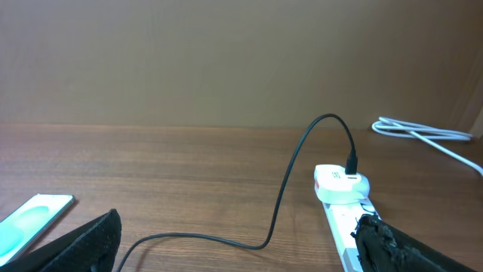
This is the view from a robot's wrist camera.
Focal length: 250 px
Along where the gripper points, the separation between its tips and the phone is 18 cm.
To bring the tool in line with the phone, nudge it left.
